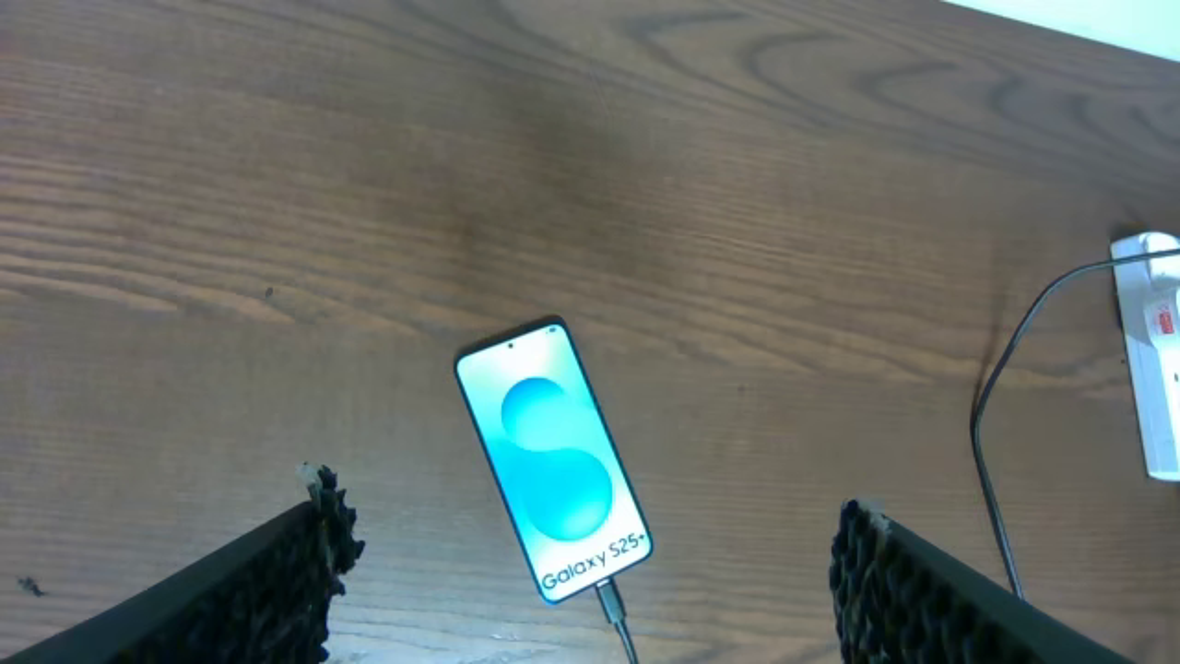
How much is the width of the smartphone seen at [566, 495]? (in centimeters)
7.4 centimeters.
